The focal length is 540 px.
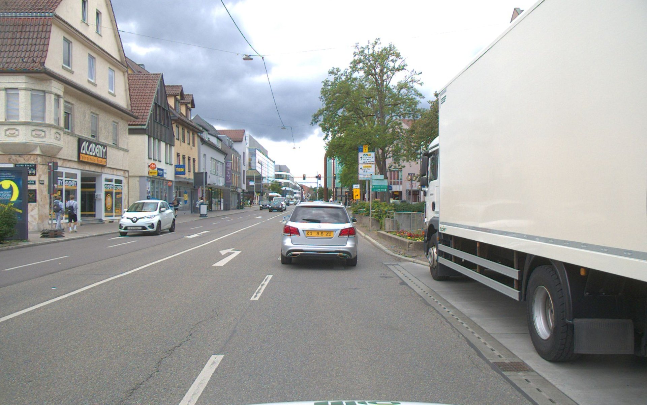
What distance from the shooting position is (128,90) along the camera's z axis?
37628 millimetres

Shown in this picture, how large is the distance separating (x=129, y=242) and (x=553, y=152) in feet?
57.9

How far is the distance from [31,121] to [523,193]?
2547 cm

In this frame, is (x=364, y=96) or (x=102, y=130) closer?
(x=102, y=130)

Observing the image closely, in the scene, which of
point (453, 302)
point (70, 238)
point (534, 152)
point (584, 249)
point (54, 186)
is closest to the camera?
point (584, 249)

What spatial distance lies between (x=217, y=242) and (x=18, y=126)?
42.3 ft

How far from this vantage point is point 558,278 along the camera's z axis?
17.2ft

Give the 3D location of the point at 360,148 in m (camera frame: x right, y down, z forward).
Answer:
(2.88, -4.35, 49.27)

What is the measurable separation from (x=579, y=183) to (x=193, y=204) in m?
58.4

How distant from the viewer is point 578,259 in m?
4.68

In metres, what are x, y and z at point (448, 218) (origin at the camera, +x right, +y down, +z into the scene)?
(2.08, 0.32, 9.47)

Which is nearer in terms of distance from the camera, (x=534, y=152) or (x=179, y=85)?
(x=534, y=152)

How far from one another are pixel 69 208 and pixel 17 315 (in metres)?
20.4

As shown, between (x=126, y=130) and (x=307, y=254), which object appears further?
(x=126, y=130)

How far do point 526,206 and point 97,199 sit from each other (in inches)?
1265

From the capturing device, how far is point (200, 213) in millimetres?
53474

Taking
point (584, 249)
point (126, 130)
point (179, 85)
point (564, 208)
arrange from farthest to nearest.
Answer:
point (179, 85) > point (126, 130) > point (564, 208) > point (584, 249)

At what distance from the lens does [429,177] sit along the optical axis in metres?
11.9

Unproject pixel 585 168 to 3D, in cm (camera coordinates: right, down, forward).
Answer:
(216, -25, 458)

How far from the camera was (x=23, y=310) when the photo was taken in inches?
284

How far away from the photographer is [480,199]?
299 inches

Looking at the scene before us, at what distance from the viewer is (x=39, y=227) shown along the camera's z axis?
1010 inches

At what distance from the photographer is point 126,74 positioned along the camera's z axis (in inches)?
1470
